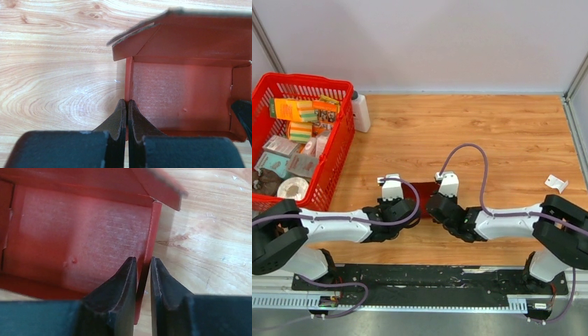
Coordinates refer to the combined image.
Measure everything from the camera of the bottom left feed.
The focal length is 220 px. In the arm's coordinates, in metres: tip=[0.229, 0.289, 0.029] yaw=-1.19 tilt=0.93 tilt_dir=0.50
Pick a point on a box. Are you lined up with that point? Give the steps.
Box: pixel (77, 235)
Going straight down, the gripper lands at: (138, 263)
Offset right in the picture ≈ -0.048 m
Offset up in the picture ≈ 0.021 m
Picture right, in the arm's axes = (cos(yaw), sin(yaw)) = (cos(-1.19), sin(-1.19)) = (0.372, -0.928)
Picture up, in the arm's axes = (-sin(yaw), cos(yaw)) = (0.928, 0.372)
Move = offset right × picture right + offset up × picture up = -0.048 × (0.372, -0.928) + 0.021 × (0.928, 0.372) = (0.002, 0.052) m
Goal = tip + move = (0.229, 0.289) + (0.002, 0.052) = (0.231, 0.341) m
Length of the move = √(0.002² + 0.052²) = 0.052 m
Lined up (within 0.02 m)? 0.052 ≥ 0.02, so no
